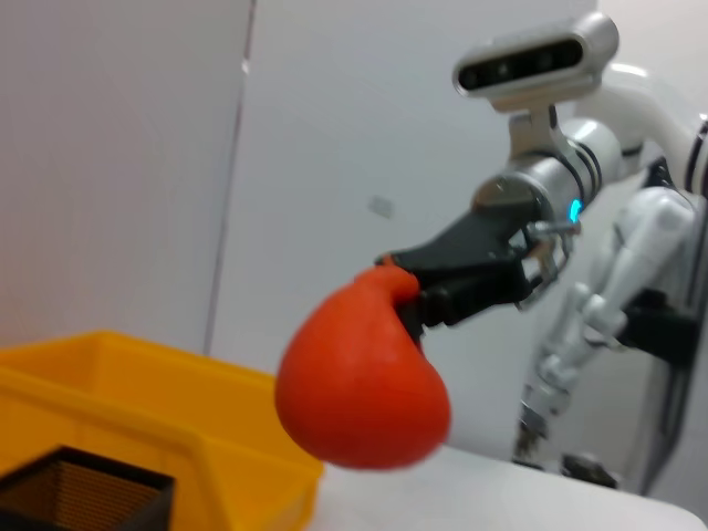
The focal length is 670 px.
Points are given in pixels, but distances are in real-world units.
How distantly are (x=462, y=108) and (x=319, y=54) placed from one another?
183 mm

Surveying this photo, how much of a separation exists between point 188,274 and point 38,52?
32.6 cm

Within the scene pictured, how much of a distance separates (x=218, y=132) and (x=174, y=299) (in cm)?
20.2

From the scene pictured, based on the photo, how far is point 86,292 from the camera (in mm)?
610

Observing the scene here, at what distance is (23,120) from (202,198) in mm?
290

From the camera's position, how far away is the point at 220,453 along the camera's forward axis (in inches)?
20.53

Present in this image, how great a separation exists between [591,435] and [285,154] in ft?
6.373

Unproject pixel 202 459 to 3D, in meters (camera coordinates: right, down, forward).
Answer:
(-0.082, 0.109, 0.385)

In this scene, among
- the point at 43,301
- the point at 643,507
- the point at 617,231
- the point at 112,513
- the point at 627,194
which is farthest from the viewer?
the point at 627,194

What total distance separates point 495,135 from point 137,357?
465 millimetres

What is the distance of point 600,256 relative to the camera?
2088mm

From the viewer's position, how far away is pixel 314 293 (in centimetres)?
82.8

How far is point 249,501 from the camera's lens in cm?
51.3

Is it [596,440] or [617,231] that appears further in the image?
[596,440]

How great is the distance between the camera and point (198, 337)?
839mm

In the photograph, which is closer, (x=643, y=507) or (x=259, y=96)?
(x=643, y=507)

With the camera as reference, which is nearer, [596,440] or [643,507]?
[643,507]

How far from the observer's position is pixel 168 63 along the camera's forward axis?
67.2 cm

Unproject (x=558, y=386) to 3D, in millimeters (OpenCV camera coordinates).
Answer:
(572, 322, 1840)

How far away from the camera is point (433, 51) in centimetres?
78.1

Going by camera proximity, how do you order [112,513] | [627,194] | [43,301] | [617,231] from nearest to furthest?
[112,513], [43,301], [617,231], [627,194]

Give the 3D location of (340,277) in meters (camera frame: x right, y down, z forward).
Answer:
(-0.009, 0.011, 0.820)

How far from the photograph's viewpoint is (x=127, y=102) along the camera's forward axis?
24.40 inches
